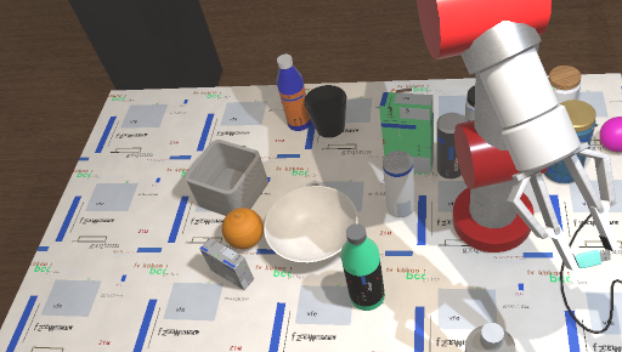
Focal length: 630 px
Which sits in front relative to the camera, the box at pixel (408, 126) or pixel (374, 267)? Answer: pixel (374, 267)
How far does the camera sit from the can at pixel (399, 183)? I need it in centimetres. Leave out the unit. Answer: 109.0
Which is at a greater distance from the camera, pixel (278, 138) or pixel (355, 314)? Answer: pixel (278, 138)
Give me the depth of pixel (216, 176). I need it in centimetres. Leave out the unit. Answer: 130.3
